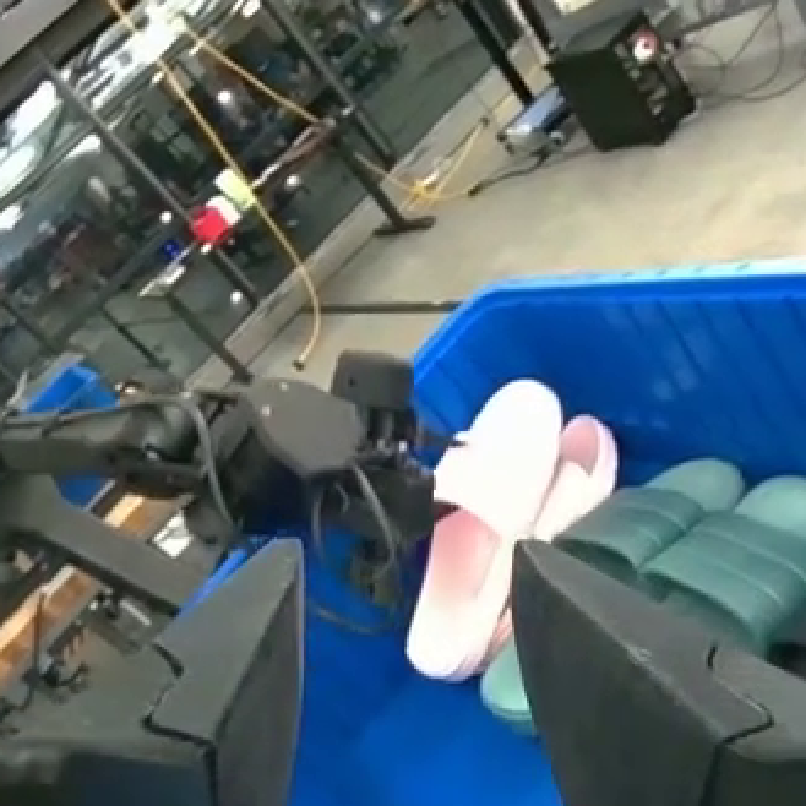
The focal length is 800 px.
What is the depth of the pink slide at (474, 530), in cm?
64.6
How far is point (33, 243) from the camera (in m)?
4.430
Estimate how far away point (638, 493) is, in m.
0.608
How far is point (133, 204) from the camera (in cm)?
456.7
